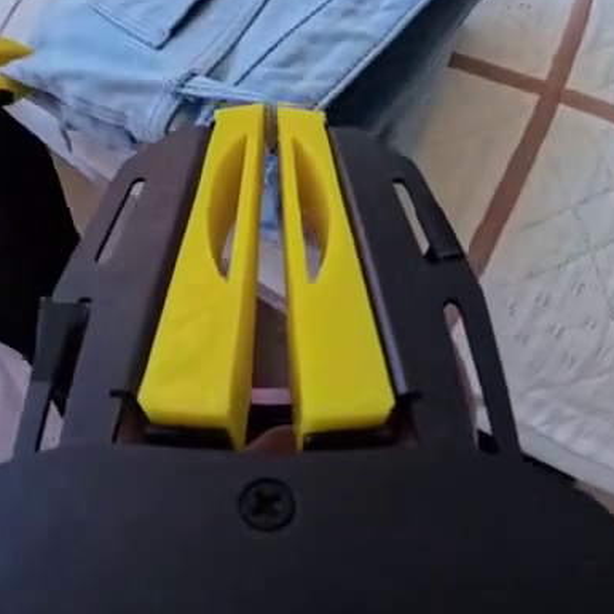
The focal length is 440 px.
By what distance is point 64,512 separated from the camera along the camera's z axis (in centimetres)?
5.1

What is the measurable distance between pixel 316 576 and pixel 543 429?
0.232 metres

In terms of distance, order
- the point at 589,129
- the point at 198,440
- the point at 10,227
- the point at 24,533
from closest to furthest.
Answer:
the point at 24,533
the point at 198,440
the point at 589,129
the point at 10,227

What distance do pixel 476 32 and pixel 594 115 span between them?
0.310ft

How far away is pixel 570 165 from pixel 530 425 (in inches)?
5.74

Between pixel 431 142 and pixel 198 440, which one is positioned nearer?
pixel 198 440

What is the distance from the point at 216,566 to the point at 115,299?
4.7 centimetres

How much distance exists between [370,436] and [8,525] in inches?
2.05

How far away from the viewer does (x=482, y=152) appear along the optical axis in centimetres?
23.3

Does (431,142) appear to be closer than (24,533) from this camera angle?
No

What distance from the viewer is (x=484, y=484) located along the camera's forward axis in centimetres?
5.7

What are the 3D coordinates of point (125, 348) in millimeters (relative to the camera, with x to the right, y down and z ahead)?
(-29, 8, 70)

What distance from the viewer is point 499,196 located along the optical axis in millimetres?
228

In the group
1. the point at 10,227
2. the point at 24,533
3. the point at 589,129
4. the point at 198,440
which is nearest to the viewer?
the point at 24,533

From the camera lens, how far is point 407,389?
70mm

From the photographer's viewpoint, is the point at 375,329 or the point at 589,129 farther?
the point at 589,129

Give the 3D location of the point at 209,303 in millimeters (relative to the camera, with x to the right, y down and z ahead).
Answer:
(-16, 0, 76)

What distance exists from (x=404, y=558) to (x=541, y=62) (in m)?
0.283

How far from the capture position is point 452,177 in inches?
9.32

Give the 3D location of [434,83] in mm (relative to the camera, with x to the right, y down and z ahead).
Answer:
(81, -133, 245)

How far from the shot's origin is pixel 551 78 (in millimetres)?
225

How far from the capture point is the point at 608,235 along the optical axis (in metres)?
0.208

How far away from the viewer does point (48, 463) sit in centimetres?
5.4
